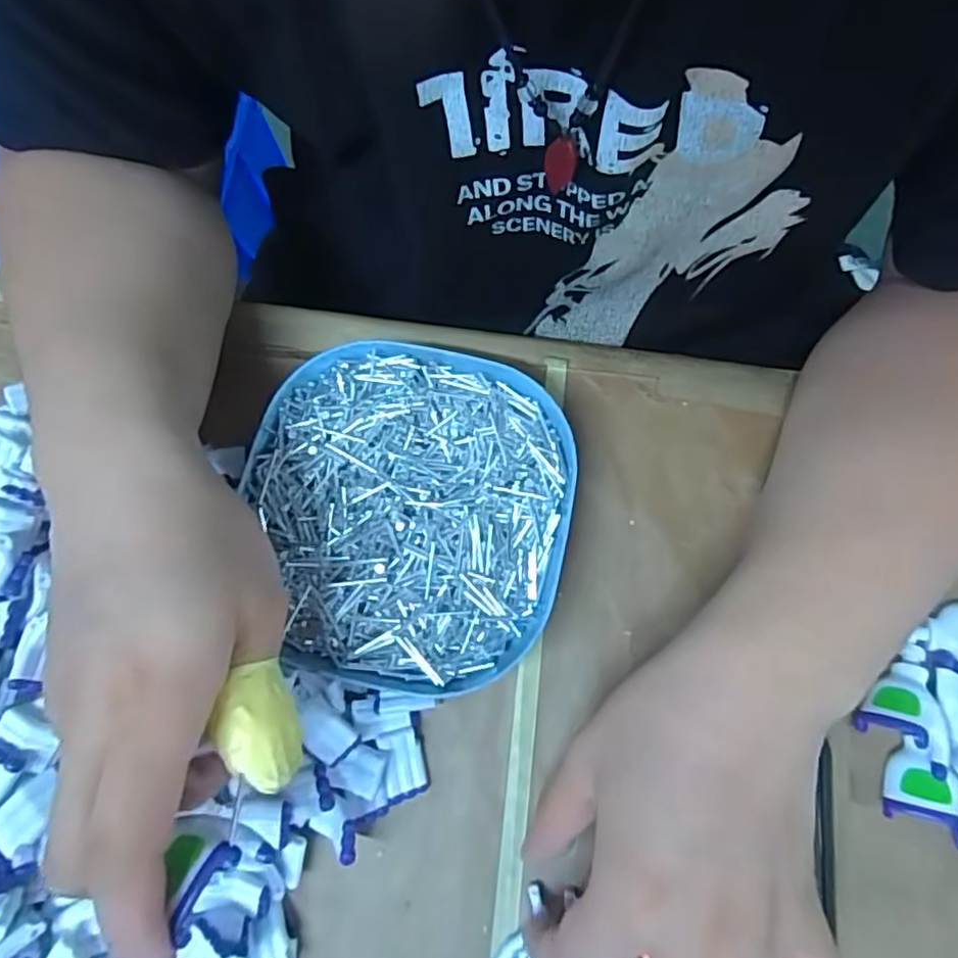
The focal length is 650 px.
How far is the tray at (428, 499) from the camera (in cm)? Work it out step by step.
Endpoints: (408, 344), (408, 701)
Actual size ~ 16.1 cm
Size in pixels = 701 - 344 = 357 px
Depth = focal length * actual size / size in pixels = 650 * 16.1 / 357 = 29.3 cm
